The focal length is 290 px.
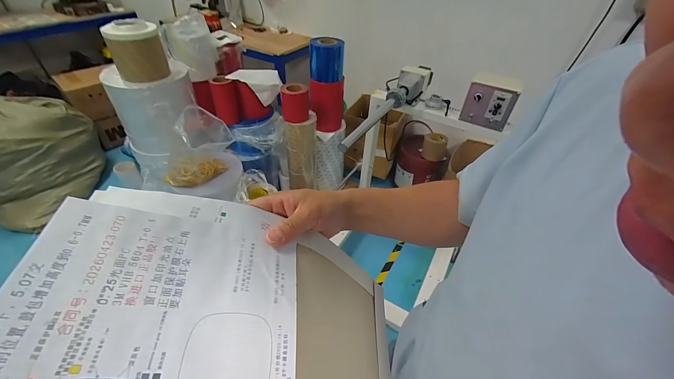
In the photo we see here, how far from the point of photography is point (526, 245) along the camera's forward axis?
0.233 m

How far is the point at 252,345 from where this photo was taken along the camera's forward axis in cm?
23.9

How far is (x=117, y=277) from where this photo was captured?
9.13 inches

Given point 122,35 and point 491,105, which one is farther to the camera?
point 491,105

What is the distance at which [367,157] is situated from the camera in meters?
1.576

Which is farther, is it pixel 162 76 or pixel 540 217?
pixel 162 76

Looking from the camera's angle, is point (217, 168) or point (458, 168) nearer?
point (217, 168)

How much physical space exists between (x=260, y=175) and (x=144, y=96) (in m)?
0.520

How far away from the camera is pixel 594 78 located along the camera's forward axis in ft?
0.737

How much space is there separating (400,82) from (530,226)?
1123 millimetres

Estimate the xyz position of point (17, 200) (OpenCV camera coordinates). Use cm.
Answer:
(-175.9, 5.9, 158.4)

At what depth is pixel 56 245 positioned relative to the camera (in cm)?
22.6

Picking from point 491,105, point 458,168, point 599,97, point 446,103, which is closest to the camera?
point 599,97

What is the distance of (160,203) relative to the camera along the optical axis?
302mm

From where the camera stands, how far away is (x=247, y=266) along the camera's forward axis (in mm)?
278

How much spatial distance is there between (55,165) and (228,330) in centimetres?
207.5

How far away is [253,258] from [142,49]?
106.0 cm

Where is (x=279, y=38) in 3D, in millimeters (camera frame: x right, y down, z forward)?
(-380, -988, 1882)

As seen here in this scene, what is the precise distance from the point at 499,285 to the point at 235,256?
24.3cm

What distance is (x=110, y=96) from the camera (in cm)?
110.6

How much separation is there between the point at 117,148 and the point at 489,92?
249.0cm

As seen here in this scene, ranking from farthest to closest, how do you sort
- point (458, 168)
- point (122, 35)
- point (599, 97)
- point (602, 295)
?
point (458, 168) > point (122, 35) > point (599, 97) > point (602, 295)

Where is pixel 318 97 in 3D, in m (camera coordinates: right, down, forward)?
(-0.089, -0.442, 1.388)
